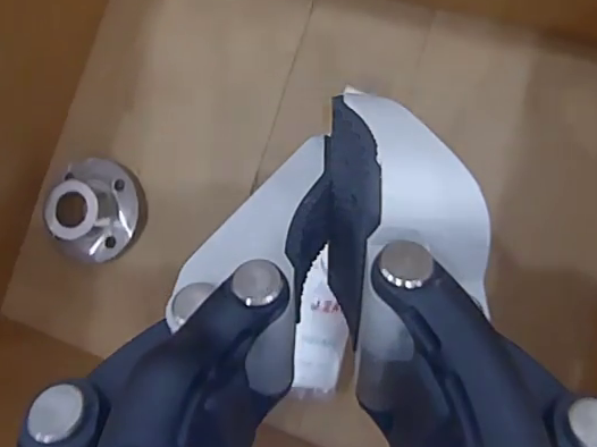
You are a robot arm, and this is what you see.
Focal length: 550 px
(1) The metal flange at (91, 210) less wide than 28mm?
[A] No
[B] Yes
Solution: A
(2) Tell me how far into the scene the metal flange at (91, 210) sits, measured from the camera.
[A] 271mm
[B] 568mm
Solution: A
